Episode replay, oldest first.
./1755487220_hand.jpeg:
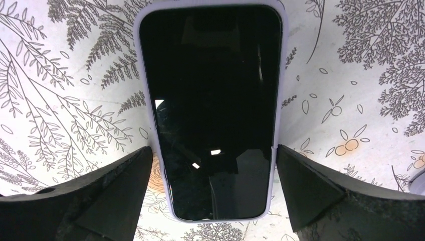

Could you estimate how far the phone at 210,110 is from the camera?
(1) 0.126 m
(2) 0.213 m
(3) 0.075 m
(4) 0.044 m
1
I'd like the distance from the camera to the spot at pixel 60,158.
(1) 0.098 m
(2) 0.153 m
2
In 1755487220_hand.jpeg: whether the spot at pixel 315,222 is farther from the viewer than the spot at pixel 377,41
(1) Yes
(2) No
2
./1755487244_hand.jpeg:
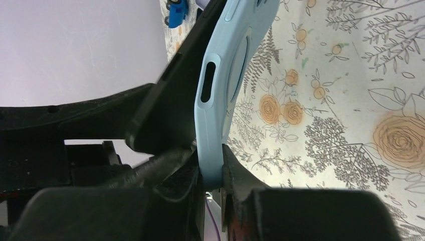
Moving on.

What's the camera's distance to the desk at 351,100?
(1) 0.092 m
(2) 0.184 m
2
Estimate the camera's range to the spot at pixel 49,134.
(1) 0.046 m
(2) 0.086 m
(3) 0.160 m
3
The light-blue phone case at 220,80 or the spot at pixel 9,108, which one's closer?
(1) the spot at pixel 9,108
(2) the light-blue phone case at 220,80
2
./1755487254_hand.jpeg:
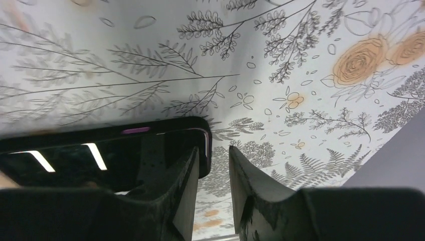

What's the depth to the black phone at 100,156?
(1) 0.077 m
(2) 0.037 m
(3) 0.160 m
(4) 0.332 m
3
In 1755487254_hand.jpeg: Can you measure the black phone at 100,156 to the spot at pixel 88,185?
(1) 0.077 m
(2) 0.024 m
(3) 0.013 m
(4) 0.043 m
4
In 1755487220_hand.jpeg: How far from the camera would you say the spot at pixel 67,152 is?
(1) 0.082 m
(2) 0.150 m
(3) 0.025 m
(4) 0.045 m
2
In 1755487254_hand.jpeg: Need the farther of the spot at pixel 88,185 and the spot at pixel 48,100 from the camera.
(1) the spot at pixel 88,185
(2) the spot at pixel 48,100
1
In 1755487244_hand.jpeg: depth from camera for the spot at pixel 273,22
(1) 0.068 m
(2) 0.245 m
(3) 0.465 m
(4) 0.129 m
2
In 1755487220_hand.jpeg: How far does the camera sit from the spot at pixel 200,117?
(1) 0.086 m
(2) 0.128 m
2
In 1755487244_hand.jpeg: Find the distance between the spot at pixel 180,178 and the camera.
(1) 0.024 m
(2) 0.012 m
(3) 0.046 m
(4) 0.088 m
4
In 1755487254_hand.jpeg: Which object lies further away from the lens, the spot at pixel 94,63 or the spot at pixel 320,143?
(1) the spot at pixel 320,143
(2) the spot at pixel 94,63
1
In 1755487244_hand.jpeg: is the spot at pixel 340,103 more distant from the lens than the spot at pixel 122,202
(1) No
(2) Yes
2
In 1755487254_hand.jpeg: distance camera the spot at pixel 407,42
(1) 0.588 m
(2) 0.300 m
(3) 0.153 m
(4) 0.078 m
3
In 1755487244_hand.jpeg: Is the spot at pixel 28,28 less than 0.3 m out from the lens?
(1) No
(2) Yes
1
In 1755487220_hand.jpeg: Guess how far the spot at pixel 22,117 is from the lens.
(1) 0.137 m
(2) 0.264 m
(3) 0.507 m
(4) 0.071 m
1
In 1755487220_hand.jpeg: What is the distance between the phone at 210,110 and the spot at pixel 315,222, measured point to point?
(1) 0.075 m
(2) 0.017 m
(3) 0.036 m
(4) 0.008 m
1
